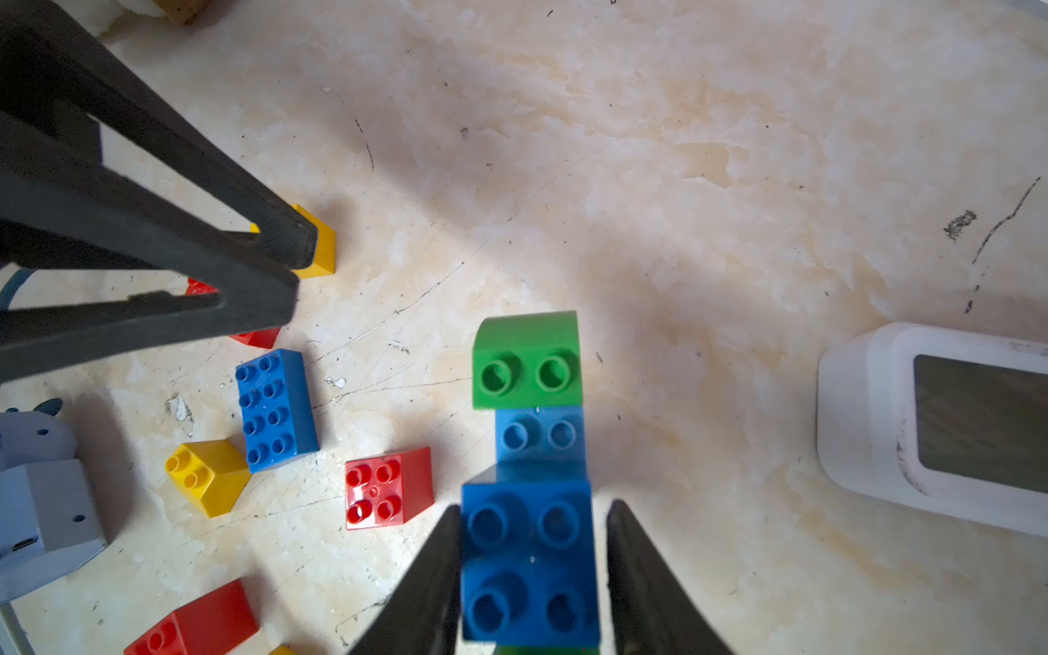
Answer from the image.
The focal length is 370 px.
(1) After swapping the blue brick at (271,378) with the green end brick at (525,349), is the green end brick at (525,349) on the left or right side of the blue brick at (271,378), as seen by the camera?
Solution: left
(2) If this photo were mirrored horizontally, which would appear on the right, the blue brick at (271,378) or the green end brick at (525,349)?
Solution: the blue brick
